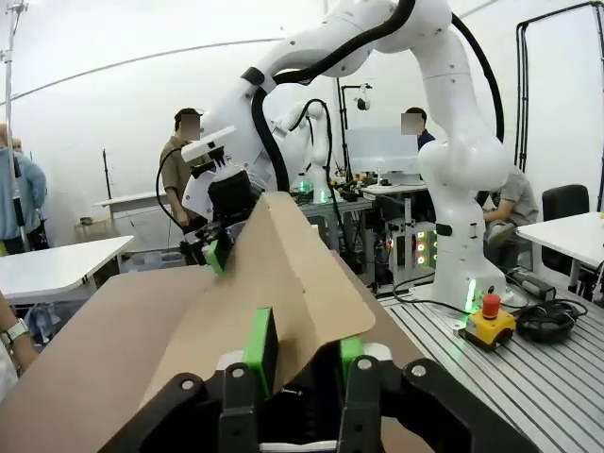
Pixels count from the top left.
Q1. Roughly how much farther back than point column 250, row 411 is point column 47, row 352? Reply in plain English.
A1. Something like 0.35m.

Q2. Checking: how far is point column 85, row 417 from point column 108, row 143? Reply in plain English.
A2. Straight line: 4.15m.

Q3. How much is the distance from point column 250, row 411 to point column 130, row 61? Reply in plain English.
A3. It comes to 4.49m.

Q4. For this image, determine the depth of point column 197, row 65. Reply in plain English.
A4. Approximately 3.63m.

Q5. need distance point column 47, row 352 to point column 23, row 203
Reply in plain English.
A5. I'd say 2.06m.

